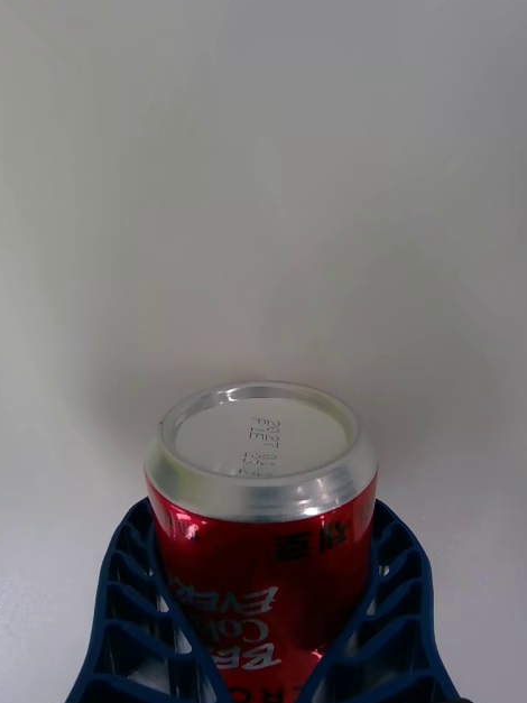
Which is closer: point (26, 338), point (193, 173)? Point (193, 173)
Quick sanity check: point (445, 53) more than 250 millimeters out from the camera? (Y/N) N
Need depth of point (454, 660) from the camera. 144 millimeters
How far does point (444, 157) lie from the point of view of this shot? 107 millimeters
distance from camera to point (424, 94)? 105 millimeters
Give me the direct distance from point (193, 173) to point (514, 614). 163 millimeters
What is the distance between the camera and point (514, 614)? 136 millimeters
